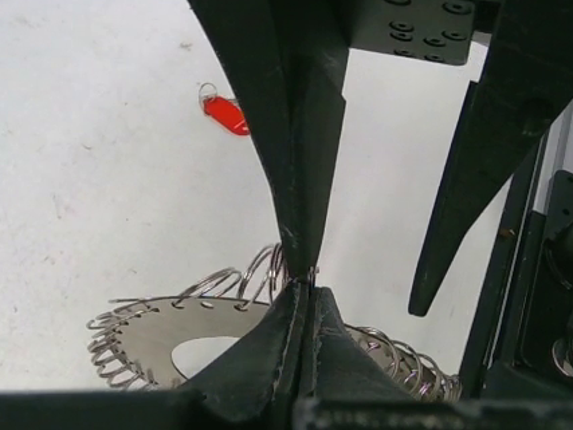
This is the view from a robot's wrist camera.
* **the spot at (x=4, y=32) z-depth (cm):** 47.7
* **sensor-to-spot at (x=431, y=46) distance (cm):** 15.0
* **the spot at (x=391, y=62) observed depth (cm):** 51.8
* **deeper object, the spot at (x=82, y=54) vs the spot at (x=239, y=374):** spot at (x=82, y=54)
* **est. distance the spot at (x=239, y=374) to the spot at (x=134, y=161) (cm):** 34.8
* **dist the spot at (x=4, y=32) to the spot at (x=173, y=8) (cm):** 14.9
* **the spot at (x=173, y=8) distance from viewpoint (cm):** 52.6
